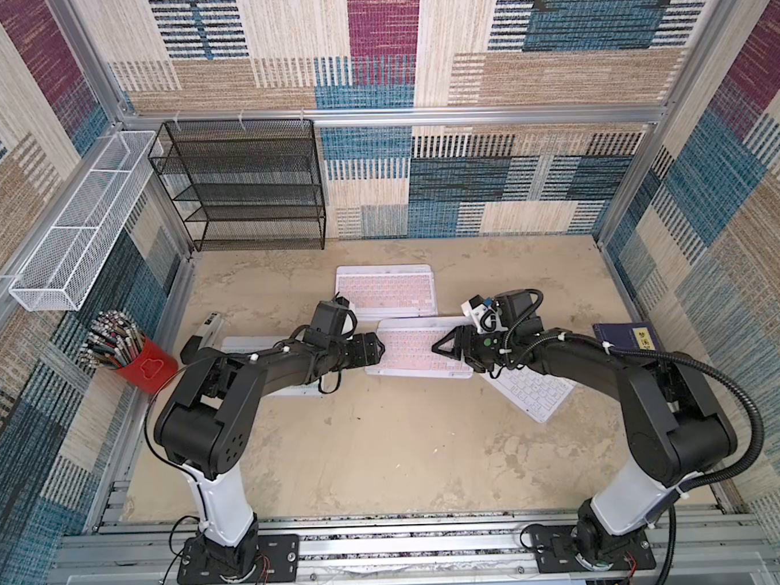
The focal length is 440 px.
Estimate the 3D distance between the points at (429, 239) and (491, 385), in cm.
48.6
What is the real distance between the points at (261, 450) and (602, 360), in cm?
65.4
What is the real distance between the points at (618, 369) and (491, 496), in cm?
41.1
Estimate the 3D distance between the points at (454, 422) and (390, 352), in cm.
20.1
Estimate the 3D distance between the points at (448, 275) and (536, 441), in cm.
46.1
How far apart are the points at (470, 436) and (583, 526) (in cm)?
25.8
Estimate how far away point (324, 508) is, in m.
0.804
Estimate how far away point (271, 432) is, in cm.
89.8
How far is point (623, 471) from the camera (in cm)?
58.4
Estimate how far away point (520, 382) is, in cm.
95.4
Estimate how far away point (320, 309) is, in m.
0.793
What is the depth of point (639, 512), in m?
0.580
